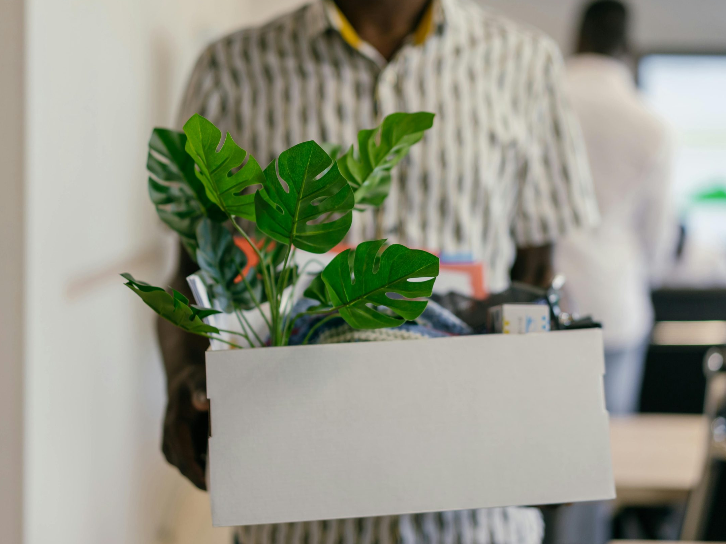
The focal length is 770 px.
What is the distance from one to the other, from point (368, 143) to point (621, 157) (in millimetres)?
1443

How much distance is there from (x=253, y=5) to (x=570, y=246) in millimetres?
2654

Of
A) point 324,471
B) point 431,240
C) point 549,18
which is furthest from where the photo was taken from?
point 549,18

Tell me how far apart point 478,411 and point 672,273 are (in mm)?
2492

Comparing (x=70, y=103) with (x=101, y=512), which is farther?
(x=101, y=512)

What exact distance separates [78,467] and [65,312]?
237 millimetres

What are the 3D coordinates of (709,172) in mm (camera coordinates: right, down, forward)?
(1656, -475, 3642)

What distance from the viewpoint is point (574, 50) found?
2.13 metres

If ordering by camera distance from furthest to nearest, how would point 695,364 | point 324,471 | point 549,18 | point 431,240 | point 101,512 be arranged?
point 549,18 > point 695,364 > point 101,512 > point 431,240 > point 324,471

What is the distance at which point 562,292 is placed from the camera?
0.76 meters

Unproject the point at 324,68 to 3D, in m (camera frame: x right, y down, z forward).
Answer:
(-0.04, -0.23, 0.87)

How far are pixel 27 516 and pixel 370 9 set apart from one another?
0.69 m

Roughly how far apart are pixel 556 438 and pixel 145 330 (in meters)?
1.27

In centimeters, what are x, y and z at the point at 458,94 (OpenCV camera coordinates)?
(11, -20, 87)

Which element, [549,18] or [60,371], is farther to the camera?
[549,18]

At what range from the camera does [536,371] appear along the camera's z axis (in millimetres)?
476

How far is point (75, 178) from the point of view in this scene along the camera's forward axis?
3.42 feet

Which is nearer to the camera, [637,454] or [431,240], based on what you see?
[431,240]

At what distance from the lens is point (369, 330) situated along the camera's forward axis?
0.51 meters

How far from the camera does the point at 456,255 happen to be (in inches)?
29.1

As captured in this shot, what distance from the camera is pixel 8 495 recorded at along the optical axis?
87cm

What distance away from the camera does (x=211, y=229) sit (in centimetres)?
54

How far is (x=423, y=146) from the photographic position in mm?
860
